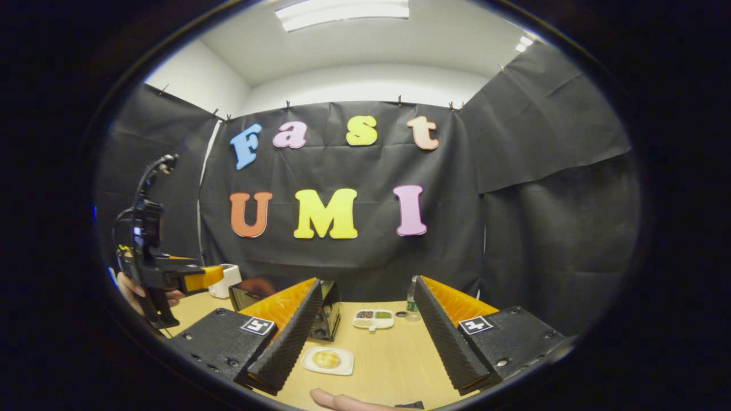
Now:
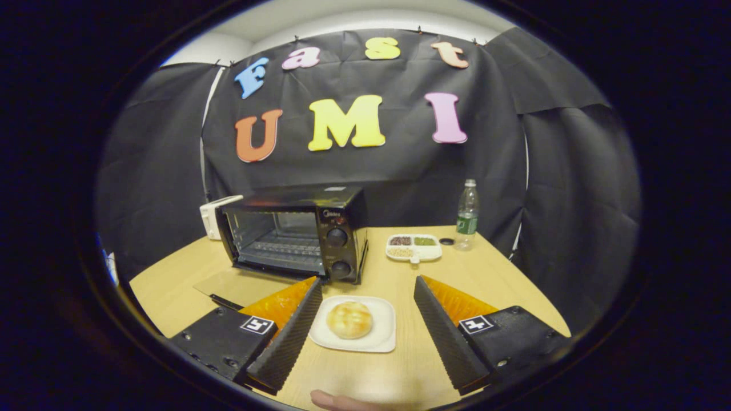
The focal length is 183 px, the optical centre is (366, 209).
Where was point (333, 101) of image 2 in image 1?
[315, 193]
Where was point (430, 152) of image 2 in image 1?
[394, 243]
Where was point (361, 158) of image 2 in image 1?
[337, 248]
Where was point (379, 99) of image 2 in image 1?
[354, 193]
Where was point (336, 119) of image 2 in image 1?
[317, 210]
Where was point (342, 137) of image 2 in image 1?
[322, 228]
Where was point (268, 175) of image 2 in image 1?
[259, 251]
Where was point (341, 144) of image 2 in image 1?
[321, 235]
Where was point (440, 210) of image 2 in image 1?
[400, 289]
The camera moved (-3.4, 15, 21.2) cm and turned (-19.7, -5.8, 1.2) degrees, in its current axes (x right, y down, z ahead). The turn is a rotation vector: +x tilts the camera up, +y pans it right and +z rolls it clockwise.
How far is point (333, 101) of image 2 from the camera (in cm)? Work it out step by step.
In image 1: (315, 193)
Lens distortion: too large to triangulate
Depth by eye: about 71.0 cm
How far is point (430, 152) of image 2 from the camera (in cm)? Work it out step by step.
In image 1: (394, 243)
Lens distortion: too large to triangulate
Depth by eye: about 70.8 cm
